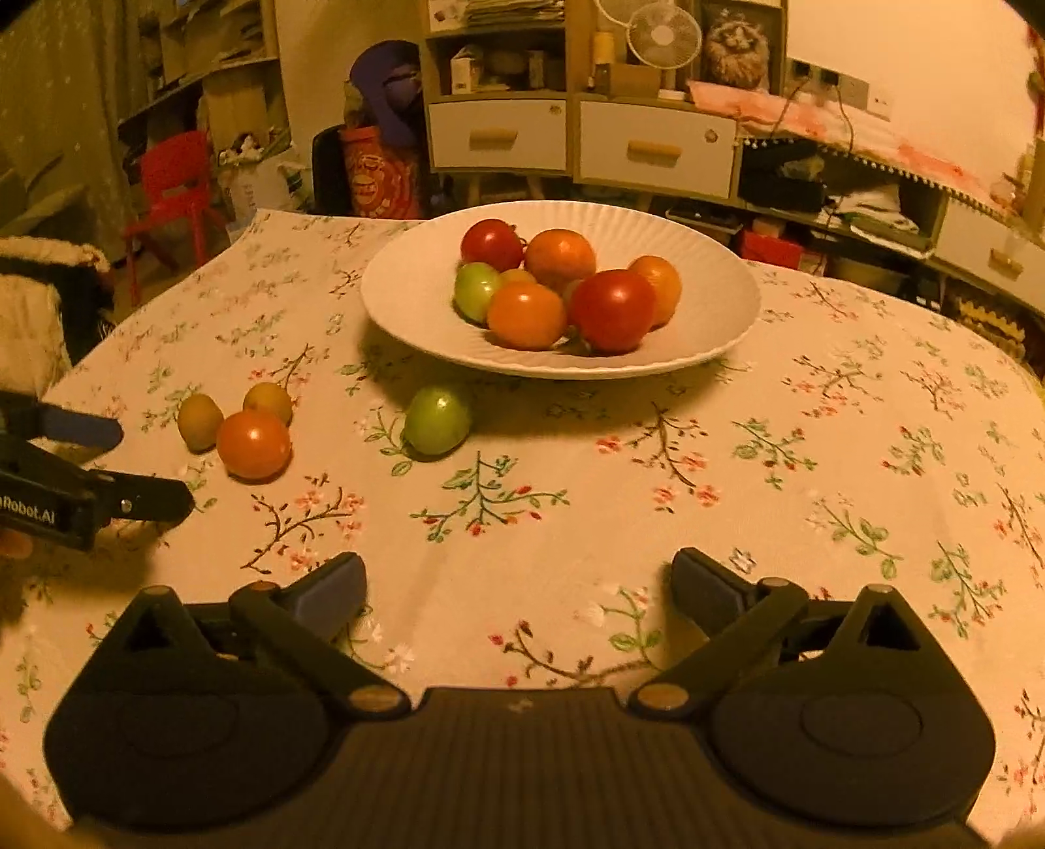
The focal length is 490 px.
Compare the white plate at (408, 284) with the green tomato at (437, 426): which one is closer to the camera?
=> the green tomato
Can the hand, opened 10 mm, get around the green tomato at (437, 426)?
=> no
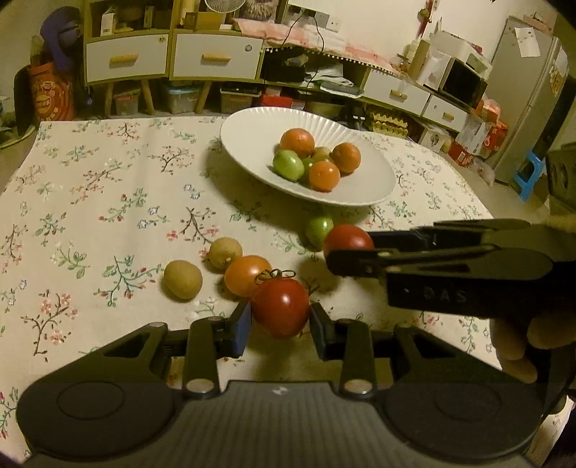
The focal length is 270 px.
Compare the red tomato at (280, 302) with the green tomato at (288, 166): which one is closer to the camera?
=> the red tomato
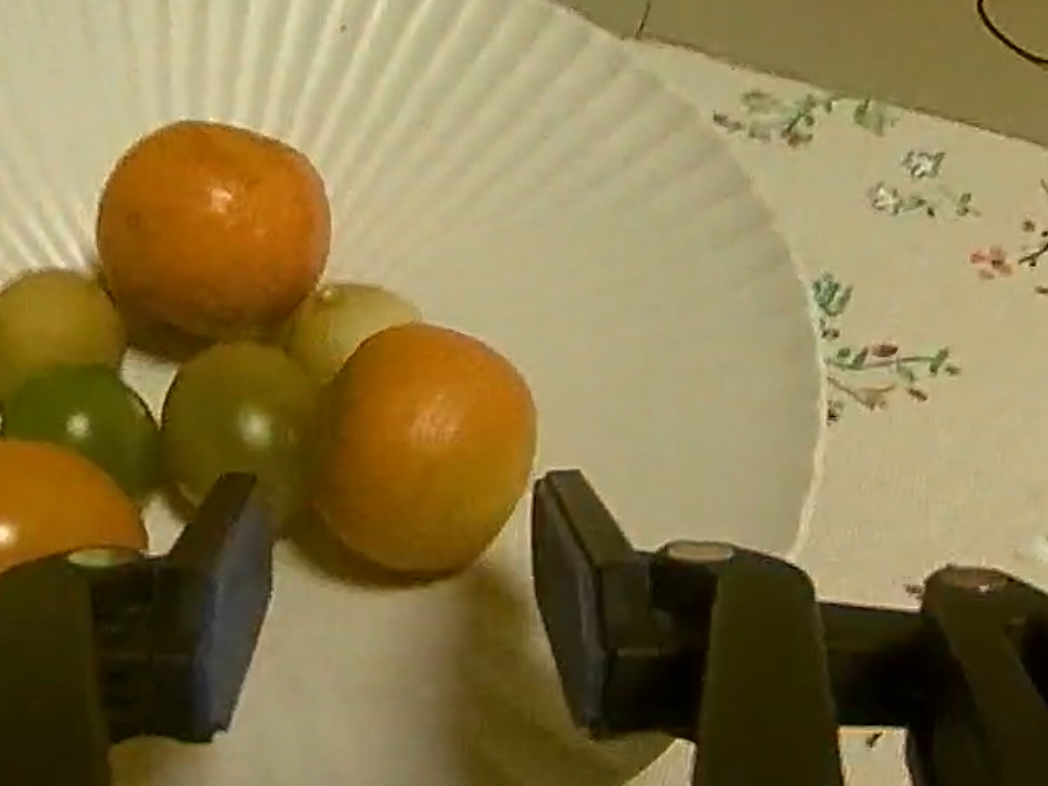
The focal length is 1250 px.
Compare the orange at (210, 220) with the white ribbed plate at (508, 168): which one is closer to the camera?
=> the orange
